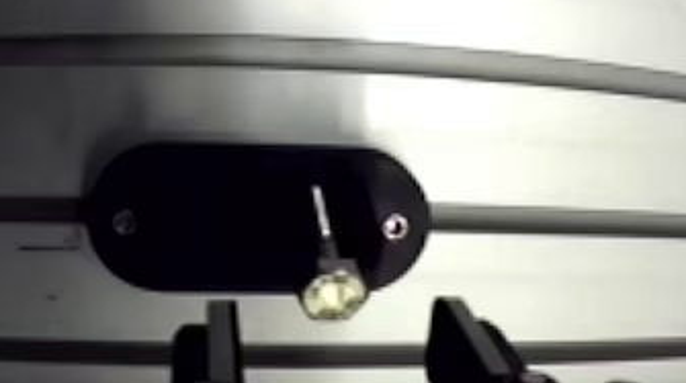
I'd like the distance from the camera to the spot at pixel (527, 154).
Approximately 25.3 cm
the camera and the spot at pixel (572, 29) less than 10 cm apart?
Nope
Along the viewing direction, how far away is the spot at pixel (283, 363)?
Approximately 26.1 cm
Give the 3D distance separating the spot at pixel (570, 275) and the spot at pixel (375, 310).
Approximately 7.2 cm
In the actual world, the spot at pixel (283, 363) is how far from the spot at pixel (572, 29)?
Approximately 14.6 cm
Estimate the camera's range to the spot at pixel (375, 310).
Approximately 25.8 cm
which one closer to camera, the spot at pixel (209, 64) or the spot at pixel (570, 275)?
The spot at pixel (209, 64)
